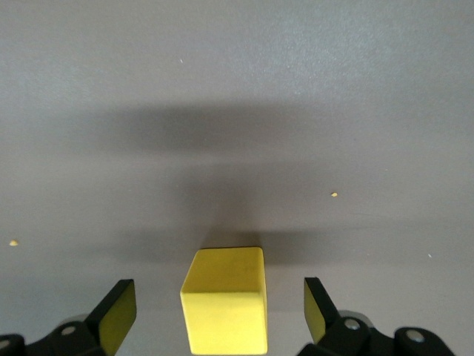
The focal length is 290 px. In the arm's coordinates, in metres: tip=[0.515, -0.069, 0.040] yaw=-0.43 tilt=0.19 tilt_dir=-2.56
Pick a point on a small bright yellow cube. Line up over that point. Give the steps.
Small bright yellow cube: pixel (223, 291)
Going straight down, the gripper lands at: (229, 246)
Gap right in the image ≈ 0.002 m
Gap up in the image ≈ -0.006 m
Image right, in the arm's axes = (cos(yaw), sin(yaw)) = (cos(-0.43), sin(-0.43)) = (0.909, -0.417)
Image up, in the arm's axes = (-sin(yaw), cos(yaw)) = (0.417, 0.909)
Move = gap right · image right + gap up · image up = 0.002 · (0.909, -0.417) + (-0.006) · (0.417, 0.909) = (-0.001, -0.006) m
Target = tip + move = (0.515, -0.069) + (-0.001, -0.006) = (0.514, -0.075) m
Distance to move = √((-0.001)² + (-0.006)²) = 0.006 m
Lined up to begin with (within 0.02 m)? 0.006 < 0.02, so yes
